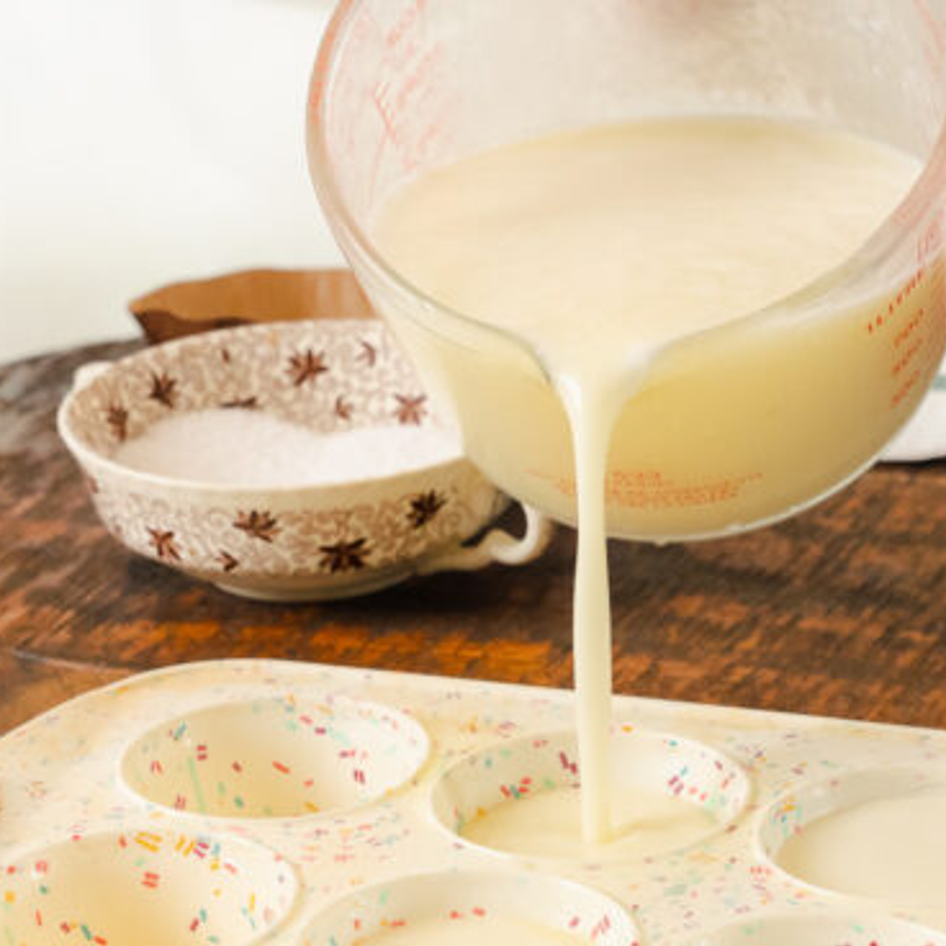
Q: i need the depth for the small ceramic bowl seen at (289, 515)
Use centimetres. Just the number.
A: 93.7
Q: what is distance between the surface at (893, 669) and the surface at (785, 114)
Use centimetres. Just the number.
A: 13.6
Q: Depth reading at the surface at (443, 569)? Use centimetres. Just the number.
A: 97.9
